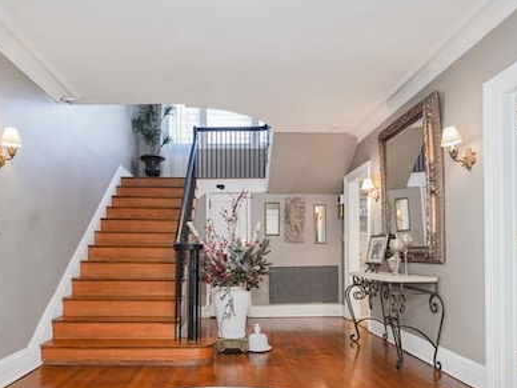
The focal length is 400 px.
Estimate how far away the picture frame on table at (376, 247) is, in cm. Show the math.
Opposite edges: (380, 234), (375, 264)
Actual size ≈ 33.2 cm
Size in pixels = sqrt((380 - 375)^2 + (264 - 234)^2) = 30 px
Depth = focal length * actual size / size in pixels = 400 * 33.2 / 30 = 442.7 cm
